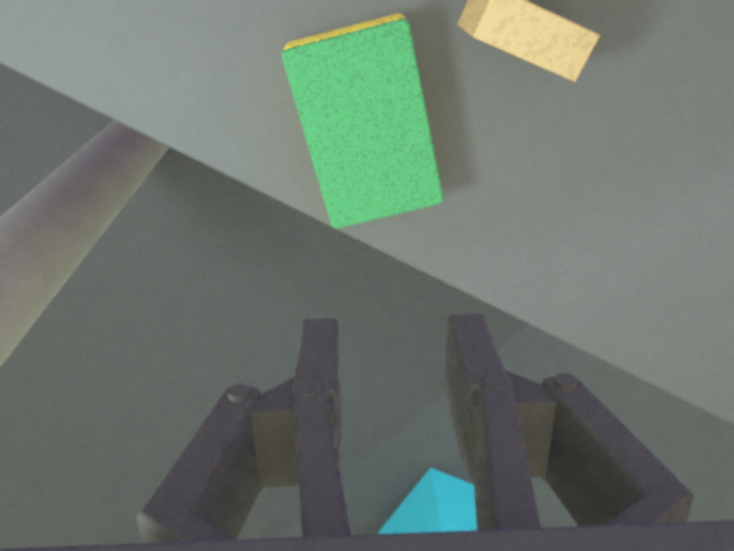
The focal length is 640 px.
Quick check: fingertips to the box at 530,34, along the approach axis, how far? Still 212 millimeters.
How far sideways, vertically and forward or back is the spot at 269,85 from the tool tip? 58 millimeters left, 22 millimeters up and 264 millimeters forward.
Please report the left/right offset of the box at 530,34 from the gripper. 87 millimeters right, roughly.
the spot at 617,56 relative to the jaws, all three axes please Shift 157 millimeters right, 37 millimeters up and 266 millimeters forward.
